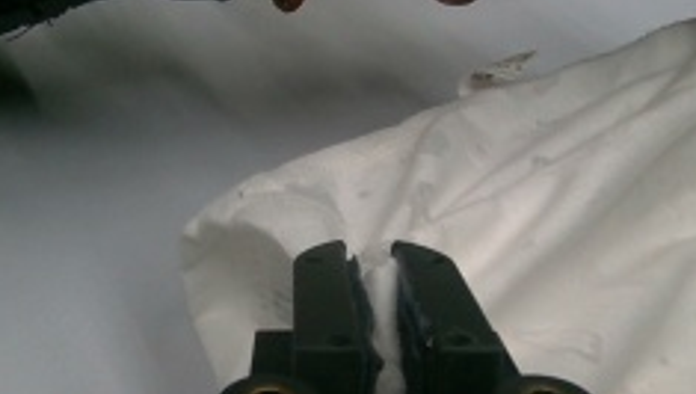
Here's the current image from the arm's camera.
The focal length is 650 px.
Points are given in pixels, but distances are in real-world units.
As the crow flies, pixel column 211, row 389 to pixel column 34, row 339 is 4.3 centimetres.
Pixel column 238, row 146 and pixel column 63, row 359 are 9.1 centimetres apart.
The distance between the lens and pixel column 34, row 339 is 14.3 centimetres.
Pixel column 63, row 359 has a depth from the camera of 14.0 centimetres.
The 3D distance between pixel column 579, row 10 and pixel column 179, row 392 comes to 29.0 centimetres.
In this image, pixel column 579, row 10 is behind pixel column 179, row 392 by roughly 20.3 centimetres.
